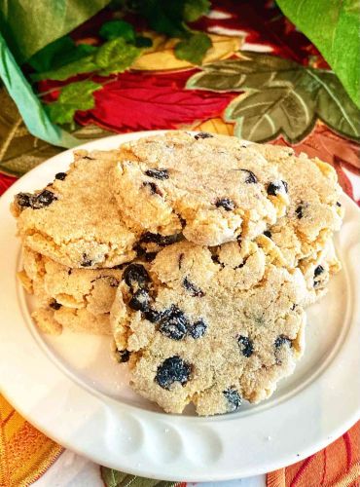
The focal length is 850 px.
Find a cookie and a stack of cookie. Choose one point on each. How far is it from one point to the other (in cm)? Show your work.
Cookie: pixel (208, 325), depth ≈ 35.4 cm
Stack of cookie: pixel (185, 260), depth ≈ 35.7 cm
Gap across the image ≈ 2.9 cm
Depth gap = 35.7 - 35.4 = 0.3 cm
Distance = sqrt(gap across the image^2 + depth gap^2) = sqrt(2.9^2 + 0.3^2) = 2.9 cm
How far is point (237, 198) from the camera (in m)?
0.358
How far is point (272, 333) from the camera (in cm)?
35.8
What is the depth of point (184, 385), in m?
0.350
